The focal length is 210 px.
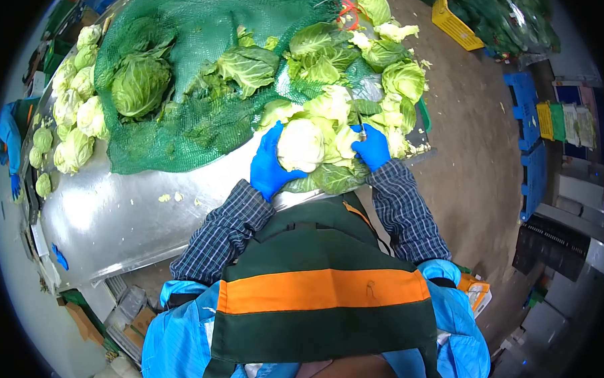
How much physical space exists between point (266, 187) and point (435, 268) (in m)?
0.34

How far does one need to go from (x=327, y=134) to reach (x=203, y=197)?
0.37 metres

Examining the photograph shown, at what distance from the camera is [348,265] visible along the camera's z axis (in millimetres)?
213

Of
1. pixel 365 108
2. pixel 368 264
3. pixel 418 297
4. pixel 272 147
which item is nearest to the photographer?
pixel 418 297

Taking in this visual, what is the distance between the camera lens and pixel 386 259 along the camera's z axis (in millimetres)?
229

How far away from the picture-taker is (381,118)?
0.48 meters

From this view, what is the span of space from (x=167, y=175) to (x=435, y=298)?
649mm

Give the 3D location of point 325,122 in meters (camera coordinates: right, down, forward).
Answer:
(0.054, -0.156, 0.462)

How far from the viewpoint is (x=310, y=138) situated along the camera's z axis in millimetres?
400

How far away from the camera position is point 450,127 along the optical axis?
1.34 m

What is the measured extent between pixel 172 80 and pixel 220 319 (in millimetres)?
576

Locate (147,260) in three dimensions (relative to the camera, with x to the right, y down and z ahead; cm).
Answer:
(-49.0, 22.3, 48.3)

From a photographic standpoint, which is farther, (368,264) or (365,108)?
(365,108)

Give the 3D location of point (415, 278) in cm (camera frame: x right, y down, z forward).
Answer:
(12.9, 10.1, 19.3)

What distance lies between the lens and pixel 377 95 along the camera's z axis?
0.50 m

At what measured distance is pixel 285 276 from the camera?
202 mm

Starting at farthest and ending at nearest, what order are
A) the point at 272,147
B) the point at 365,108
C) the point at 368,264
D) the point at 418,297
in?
the point at 365,108 > the point at 272,147 > the point at 368,264 > the point at 418,297

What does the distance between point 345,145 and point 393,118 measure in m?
0.16

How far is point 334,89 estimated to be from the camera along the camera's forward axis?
45.1cm

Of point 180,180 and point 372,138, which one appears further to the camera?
point 180,180

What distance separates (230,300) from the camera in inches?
7.45

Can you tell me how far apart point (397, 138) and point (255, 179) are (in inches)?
13.77

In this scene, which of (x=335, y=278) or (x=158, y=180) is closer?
(x=335, y=278)
